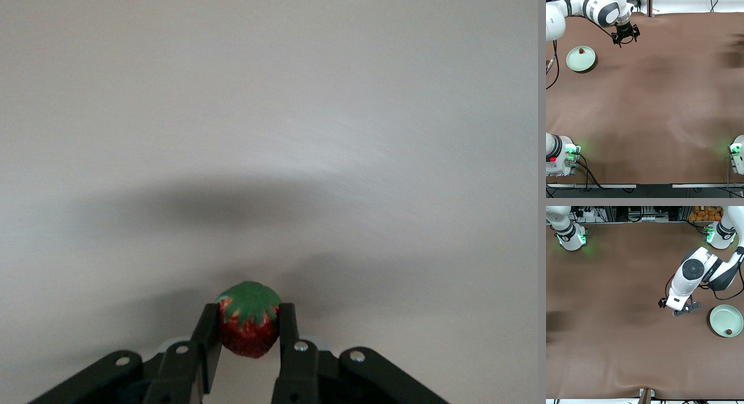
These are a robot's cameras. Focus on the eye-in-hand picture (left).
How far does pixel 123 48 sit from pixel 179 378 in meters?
0.168

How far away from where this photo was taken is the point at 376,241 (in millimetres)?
182

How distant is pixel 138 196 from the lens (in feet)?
0.602

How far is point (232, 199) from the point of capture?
18.2cm

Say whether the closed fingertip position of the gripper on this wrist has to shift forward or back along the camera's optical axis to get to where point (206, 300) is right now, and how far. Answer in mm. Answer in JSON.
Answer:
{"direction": "forward", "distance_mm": 23}

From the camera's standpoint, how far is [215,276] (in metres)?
0.186

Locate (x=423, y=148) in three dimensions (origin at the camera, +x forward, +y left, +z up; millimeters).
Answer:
(177, -83, 30)

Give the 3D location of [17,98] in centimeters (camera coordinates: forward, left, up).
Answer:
(18.1, 14.2, 5.8)

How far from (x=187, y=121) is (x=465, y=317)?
192mm

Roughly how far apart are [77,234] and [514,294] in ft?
0.824

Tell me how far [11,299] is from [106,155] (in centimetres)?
10.3

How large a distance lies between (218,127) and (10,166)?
12.2 cm

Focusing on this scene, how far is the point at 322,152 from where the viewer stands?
179 mm

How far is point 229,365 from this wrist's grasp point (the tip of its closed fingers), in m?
0.045

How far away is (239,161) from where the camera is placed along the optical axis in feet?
0.594

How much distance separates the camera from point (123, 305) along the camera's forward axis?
18.8cm

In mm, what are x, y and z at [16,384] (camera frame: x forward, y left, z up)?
(193, 152, -108)

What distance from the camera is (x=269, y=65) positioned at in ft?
0.579

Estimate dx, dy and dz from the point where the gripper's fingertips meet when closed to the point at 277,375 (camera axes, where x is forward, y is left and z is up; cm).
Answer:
(2.5, -1.5, -4.0)

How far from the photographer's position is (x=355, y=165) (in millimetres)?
179

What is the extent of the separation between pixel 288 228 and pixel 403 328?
8.7 centimetres

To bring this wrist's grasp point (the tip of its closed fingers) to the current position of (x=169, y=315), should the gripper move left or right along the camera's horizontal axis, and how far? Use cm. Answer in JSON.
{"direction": "left", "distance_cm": 4.8}
